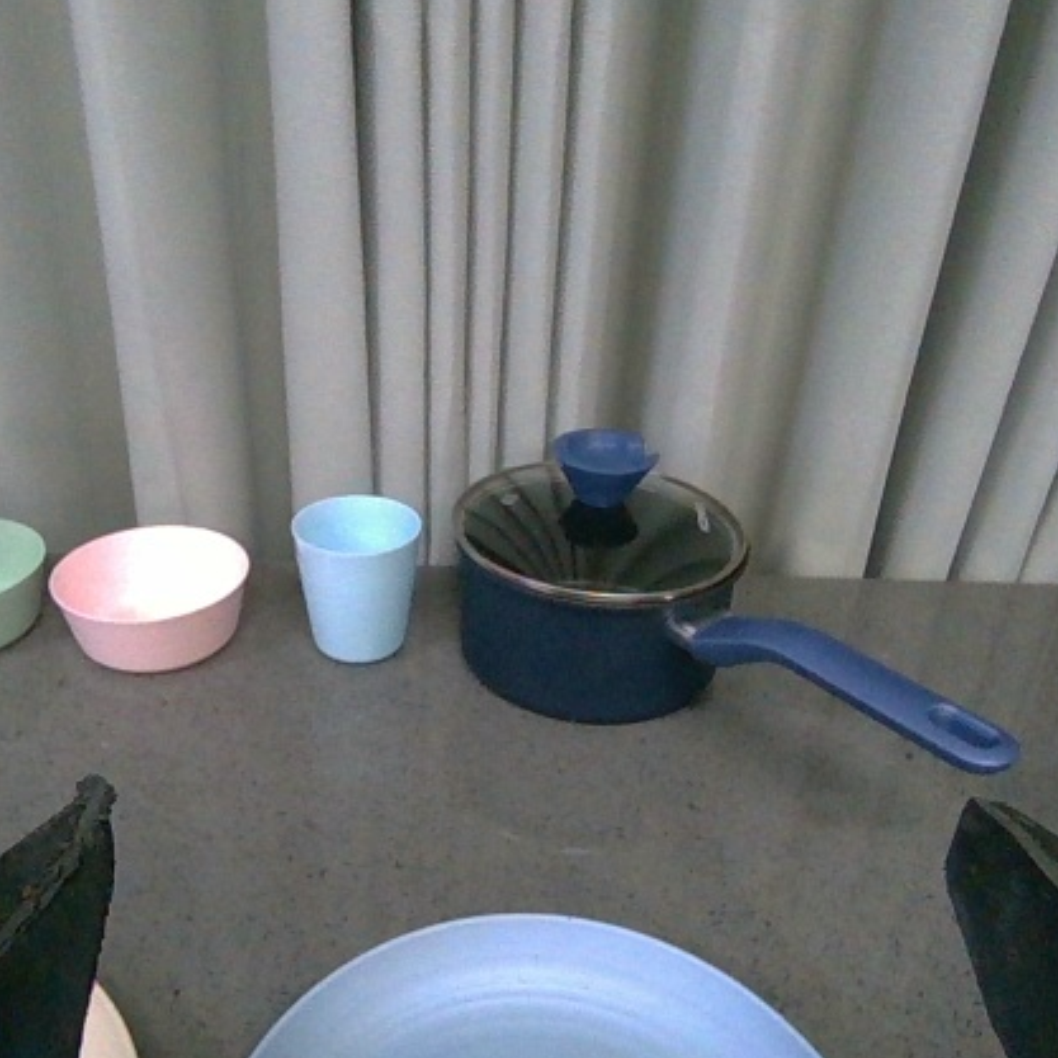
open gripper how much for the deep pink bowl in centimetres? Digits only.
11.0
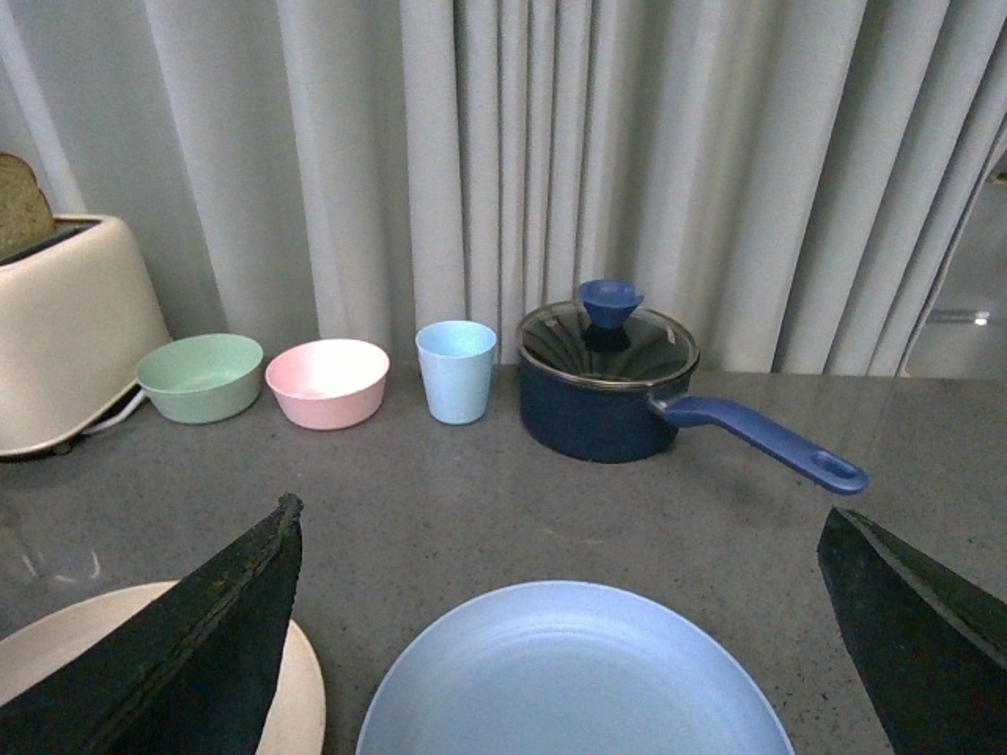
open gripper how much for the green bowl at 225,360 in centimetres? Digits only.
11.5
